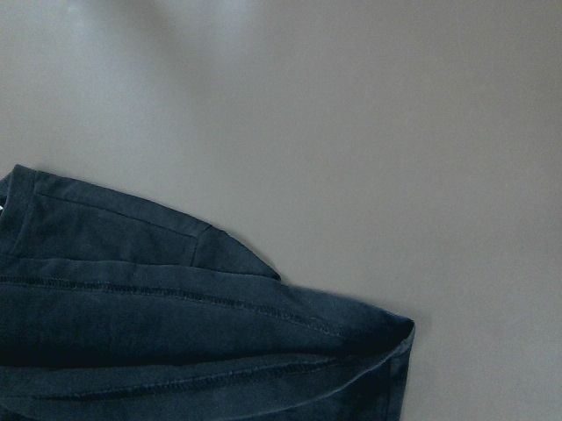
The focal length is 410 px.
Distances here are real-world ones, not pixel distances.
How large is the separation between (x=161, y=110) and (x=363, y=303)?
0.20 meters

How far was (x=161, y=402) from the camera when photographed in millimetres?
233

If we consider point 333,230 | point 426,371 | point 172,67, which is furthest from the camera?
point 172,67

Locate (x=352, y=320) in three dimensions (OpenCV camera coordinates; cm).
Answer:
(4.2, 6.7, 24.3)

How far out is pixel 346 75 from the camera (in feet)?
0.99

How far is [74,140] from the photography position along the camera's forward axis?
30.8cm

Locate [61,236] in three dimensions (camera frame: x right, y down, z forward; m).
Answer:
(-0.150, 0.019, 0.277)

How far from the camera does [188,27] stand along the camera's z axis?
0.33m

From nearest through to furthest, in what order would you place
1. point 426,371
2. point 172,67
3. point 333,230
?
point 426,371, point 333,230, point 172,67

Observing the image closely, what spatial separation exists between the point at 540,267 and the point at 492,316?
0.139 ft

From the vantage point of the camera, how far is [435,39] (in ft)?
1.00

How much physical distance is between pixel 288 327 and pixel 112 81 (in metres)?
0.24

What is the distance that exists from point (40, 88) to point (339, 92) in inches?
9.43

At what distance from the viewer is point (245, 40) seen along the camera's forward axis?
12.74 inches

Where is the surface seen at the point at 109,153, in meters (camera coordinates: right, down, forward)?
(-0.128, -0.041, 0.301)

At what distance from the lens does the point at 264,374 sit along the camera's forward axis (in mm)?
236

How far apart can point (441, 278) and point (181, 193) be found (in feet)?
0.59

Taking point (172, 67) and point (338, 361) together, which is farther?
point (172, 67)

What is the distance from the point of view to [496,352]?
0.23m

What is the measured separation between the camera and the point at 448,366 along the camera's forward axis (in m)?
0.23

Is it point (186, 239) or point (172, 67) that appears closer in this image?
point (186, 239)

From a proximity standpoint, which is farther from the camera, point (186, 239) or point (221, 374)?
point (186, 239)

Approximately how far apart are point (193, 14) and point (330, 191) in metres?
0.20
